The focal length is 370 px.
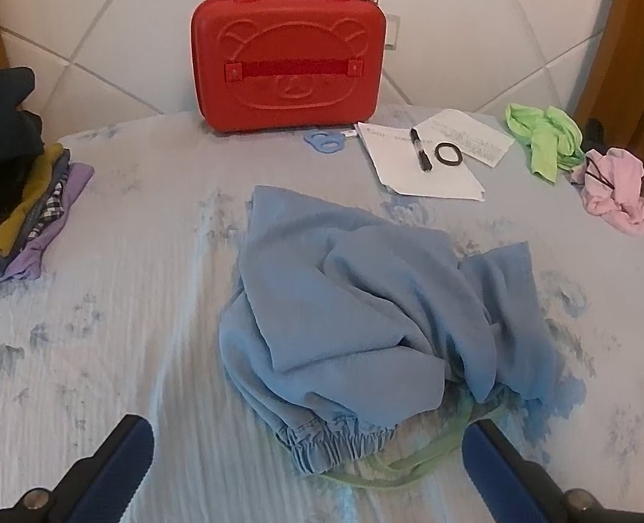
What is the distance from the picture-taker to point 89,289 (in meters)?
0.364

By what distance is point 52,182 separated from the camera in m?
0.425

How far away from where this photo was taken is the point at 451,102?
779 mm

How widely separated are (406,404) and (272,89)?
482 mm

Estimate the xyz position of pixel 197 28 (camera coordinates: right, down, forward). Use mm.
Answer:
(-172, -344, 444)

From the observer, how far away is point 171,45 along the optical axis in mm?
648

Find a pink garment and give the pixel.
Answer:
(616, 186)

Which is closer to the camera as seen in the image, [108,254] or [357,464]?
[357,464]

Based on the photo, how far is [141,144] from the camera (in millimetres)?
571

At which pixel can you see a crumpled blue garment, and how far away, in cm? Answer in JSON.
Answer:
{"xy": [366, 315], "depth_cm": 26.7}

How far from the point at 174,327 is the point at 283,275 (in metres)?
0.129

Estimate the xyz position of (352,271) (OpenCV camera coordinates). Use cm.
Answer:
(2.5, 0.8, 30.7)

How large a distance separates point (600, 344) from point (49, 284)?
68.1 centimetres

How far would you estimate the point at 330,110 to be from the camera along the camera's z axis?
57.9 cm

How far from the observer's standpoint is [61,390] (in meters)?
0.281

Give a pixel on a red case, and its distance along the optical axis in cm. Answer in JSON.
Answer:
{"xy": [287, 65], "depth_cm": 50.2}

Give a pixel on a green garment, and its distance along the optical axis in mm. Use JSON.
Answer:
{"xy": [545, 139], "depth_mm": 631}

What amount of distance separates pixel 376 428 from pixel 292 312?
0.106m

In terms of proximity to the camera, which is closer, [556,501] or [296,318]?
[556,501]

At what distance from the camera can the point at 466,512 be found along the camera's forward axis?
9.46 inches

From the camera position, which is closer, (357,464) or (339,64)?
(357,464)
